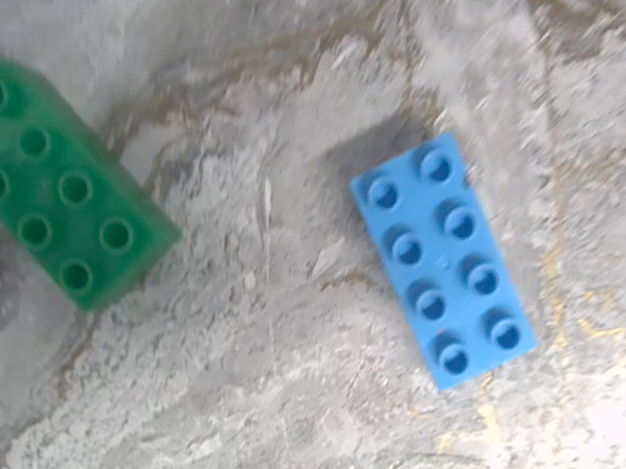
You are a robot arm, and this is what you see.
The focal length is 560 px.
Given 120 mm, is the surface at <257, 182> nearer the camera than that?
No
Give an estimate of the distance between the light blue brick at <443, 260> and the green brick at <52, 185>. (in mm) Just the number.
112
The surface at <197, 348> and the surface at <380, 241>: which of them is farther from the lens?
surface at <197, 348>
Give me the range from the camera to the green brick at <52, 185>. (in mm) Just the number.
167
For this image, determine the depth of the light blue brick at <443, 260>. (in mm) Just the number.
156
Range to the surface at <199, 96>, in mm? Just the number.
181
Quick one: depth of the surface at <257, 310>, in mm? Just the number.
181
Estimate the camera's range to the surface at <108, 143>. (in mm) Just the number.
184
